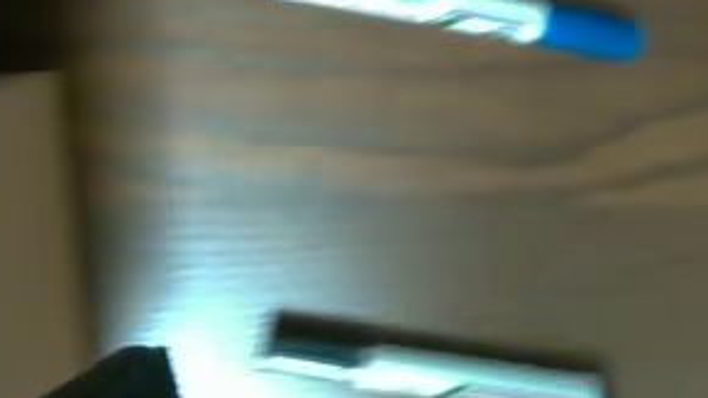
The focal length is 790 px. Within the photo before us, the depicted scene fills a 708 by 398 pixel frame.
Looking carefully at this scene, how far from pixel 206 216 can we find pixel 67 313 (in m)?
0.056

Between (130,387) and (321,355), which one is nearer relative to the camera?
(130,387)

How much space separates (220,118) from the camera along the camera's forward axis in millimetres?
292

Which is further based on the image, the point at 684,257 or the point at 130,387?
the point at 684,257

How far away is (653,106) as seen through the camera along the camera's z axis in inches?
11.71

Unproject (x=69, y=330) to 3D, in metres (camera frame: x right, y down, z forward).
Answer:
(-0.097, 0.044, 0.297)

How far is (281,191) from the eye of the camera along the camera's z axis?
300 millimetres

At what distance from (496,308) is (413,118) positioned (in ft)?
0.274

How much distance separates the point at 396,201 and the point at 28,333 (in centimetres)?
12.7

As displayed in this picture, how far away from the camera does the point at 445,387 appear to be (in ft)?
1.008

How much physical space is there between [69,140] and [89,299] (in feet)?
0.191

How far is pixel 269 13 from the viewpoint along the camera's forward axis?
283mm

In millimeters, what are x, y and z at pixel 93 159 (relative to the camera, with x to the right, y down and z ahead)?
(-90, -15, 294)

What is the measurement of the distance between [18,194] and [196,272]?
0.072m

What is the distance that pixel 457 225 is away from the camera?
30.6 cm

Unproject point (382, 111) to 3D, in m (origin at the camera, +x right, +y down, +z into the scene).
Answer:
(0.011, -0.033, 0.294)

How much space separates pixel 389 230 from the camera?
30.6cm

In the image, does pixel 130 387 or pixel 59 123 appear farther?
pixel 59 123

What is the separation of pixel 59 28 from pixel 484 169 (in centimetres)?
15.8

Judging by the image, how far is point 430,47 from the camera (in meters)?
0.288

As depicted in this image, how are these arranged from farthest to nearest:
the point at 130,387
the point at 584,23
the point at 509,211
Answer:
the point at 509,211, the point at 584,23, the point at 130,387

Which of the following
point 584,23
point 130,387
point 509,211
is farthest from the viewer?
point 509,211

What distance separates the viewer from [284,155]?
297 mm
